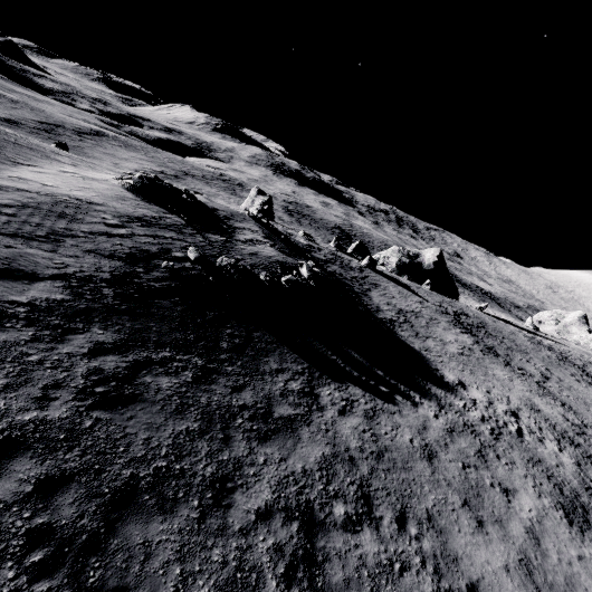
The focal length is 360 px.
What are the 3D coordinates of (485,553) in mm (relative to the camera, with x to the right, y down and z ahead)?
(5155, 7042, 9659)

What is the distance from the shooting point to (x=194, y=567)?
19.2ft

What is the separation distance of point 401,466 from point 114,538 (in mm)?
8893

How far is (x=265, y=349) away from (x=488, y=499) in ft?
30.5

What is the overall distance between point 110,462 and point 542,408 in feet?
84.5

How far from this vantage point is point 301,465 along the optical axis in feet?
31.1

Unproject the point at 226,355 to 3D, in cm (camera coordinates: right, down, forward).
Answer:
(-247, 213, 1249)

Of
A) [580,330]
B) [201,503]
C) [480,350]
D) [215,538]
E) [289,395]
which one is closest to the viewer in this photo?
[215,538]

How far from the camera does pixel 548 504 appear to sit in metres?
13.3

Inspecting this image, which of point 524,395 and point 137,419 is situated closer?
point 137,419

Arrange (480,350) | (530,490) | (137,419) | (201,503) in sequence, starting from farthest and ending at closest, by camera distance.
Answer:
(480,350) → (530,490) → (137,419) → (201,503)

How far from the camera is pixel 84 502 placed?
5797mm

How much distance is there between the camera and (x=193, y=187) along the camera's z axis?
66.5 metres

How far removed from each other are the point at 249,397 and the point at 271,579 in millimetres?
5199

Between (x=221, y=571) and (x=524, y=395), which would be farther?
(x=524, y=395)

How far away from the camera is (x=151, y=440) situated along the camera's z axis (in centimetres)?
764

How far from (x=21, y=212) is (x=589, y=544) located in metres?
23.4

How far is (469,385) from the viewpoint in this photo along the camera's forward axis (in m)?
21.3

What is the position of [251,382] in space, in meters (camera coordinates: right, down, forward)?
(-1.49, 2.93, 11.88)

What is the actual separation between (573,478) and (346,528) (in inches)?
543

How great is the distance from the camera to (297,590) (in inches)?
255

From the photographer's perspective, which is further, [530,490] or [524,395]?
[524,395]

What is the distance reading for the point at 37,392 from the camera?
7175mm
